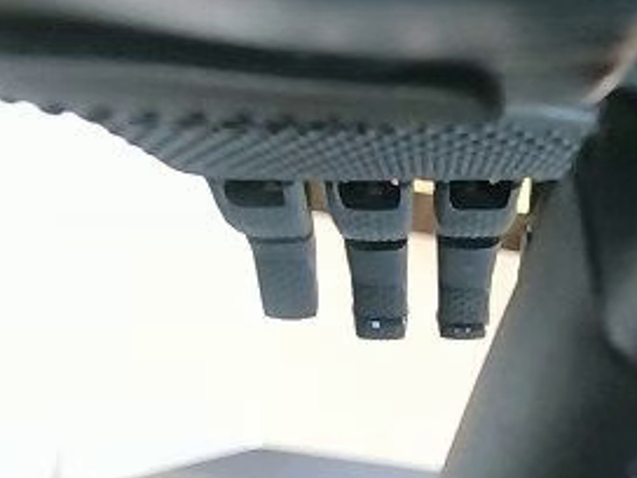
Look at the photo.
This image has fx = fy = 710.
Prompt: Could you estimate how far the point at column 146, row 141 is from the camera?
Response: Roughly 8.1 centimeters

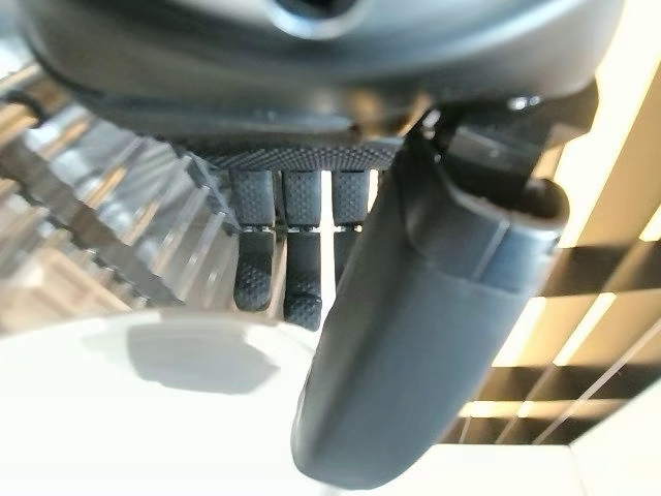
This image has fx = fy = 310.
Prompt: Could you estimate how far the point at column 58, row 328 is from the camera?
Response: Roughly 10.1 centimeters

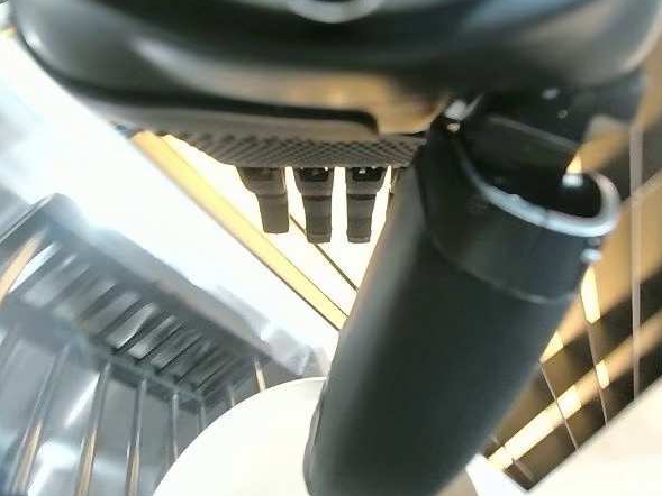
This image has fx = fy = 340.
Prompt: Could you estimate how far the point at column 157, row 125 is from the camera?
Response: Roughly 5.9 centimeters

